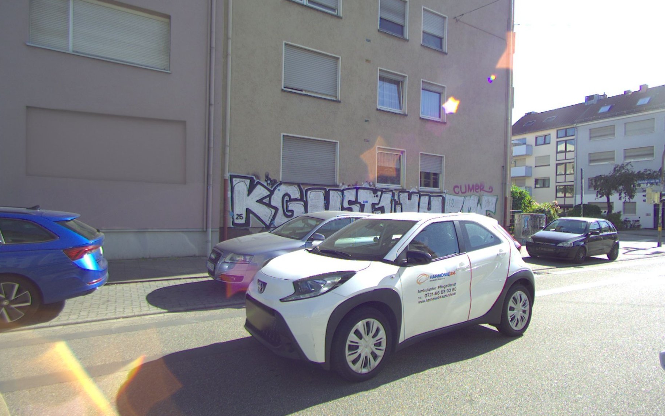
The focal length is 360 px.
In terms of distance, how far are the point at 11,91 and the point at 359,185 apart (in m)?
9.49

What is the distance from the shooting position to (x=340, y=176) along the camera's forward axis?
1230 centimetres

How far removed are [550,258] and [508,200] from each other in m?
7.23

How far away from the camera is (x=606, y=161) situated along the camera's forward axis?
4162cm

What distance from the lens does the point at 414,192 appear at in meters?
14.0

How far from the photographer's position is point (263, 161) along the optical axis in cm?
1086

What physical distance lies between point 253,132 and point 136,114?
3059 millimetres

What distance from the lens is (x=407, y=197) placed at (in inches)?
549

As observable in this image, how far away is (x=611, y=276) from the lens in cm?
874

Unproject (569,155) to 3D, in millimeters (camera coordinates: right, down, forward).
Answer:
(29536, -6220, 45182)

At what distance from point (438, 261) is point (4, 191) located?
920 centimetres

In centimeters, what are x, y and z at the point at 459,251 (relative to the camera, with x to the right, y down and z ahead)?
(157, 52, 449)

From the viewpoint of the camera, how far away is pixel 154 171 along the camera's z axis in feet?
31.1

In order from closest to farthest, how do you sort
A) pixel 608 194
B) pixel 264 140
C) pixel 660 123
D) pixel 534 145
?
pixel 264 140 < pixel 660 123 < pixel 608 194 < pixel 534 145

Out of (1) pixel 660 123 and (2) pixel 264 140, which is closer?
(2) pixel 264 140

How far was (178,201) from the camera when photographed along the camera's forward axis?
957 cm

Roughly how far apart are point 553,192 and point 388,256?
169 feet

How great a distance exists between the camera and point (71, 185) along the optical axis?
8.37 meters

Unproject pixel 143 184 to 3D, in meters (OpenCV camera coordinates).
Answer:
(-4.83, -0.57, 9.13)

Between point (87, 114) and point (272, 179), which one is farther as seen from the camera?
point (272, 179)

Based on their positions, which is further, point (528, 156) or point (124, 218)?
point (528, 156)

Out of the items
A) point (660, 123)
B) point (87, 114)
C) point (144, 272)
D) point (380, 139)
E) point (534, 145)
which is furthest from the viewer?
point (534, 145)

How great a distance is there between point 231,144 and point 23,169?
4763mm
